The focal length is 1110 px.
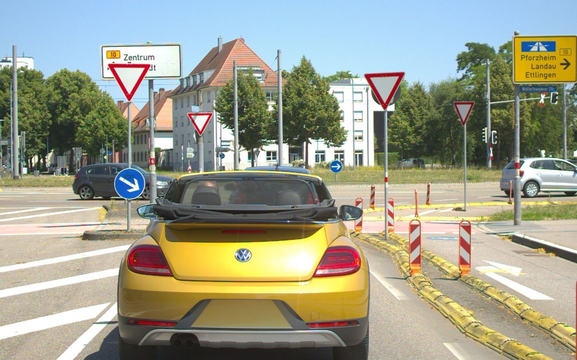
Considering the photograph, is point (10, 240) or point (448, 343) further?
point (10, 240)

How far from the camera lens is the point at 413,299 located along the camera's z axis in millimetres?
12483

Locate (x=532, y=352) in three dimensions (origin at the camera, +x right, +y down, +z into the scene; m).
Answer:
(1.85, 1.30, 8.40)

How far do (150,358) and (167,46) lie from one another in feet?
61.7

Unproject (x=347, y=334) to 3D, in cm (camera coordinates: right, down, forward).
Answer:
(39, 101, 728)

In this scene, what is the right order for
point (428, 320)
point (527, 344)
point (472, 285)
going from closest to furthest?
point (527, 344) < point (428, 320) < point (472, 285)

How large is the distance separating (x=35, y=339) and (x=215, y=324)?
275cm

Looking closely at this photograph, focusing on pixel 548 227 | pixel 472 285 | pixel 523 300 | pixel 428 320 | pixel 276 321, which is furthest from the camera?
pixel 548 227

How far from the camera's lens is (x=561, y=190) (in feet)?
132

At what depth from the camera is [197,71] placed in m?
25.7

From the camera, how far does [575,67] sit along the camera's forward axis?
25.6 meters

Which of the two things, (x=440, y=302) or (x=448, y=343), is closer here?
(x=448, y=343)

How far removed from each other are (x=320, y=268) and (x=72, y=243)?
44.3ft

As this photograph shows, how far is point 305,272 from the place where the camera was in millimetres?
7301

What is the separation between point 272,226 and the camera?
7.66m

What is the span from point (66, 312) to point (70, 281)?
117 inches

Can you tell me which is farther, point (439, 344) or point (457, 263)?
point (457, 263)

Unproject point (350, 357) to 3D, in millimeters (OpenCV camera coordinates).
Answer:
(417, 1194, 7488)

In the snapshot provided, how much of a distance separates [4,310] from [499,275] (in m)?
6.93

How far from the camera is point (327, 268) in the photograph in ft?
24.1

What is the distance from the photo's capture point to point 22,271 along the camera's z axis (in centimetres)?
1563

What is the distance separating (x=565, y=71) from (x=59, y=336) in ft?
60.6

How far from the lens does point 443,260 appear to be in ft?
54.6
